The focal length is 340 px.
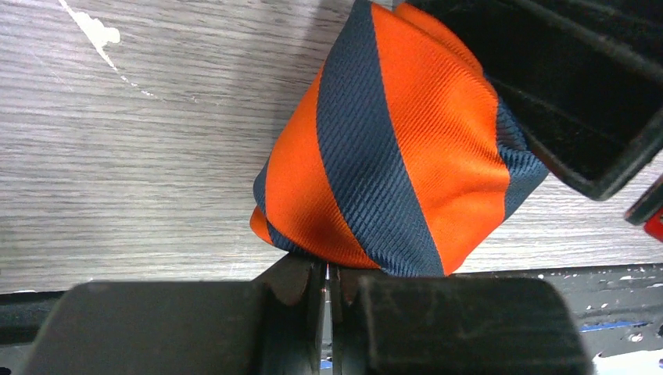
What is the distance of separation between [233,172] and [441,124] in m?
0.08

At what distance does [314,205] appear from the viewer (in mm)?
90

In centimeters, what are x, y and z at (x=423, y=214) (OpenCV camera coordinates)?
(2.4, 0.6, 8.8)

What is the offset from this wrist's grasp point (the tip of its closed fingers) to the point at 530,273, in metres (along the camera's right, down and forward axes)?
(0.130, 0.036, 0.065)

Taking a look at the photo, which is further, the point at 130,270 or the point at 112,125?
the point at 130,270

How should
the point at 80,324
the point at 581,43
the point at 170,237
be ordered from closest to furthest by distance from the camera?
the point at 80,324 → the point at 581,43 → the point at 170,237

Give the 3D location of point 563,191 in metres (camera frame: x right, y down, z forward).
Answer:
(0.126, 0.001, 0.182)

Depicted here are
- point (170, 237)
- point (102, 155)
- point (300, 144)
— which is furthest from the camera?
point (170, 237)

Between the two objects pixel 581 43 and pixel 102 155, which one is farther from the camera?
pixel 102 155

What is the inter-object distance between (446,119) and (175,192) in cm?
9.8

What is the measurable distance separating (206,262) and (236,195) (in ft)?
0.12

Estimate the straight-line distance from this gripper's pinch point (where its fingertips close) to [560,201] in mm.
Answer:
135

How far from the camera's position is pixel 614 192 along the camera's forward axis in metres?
0.07

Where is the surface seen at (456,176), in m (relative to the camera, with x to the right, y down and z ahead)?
(0.031, -0.003, 0.084)

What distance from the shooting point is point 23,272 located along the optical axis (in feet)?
0.41

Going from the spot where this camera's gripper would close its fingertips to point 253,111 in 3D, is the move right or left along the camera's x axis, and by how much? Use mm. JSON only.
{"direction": "left", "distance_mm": 25}

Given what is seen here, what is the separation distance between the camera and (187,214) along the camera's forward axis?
131 millimetres

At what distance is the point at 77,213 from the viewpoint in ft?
0.39

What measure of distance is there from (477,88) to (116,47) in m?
0.10

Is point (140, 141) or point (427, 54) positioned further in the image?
point (140, 141)

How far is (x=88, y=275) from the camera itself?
0.13 metres

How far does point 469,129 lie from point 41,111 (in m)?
0.12

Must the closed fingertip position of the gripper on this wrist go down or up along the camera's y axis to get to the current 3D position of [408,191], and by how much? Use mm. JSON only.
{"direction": "up", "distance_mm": 17}

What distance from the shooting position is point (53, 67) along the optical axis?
0.10 m

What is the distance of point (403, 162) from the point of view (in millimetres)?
81

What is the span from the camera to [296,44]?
0.360 feet
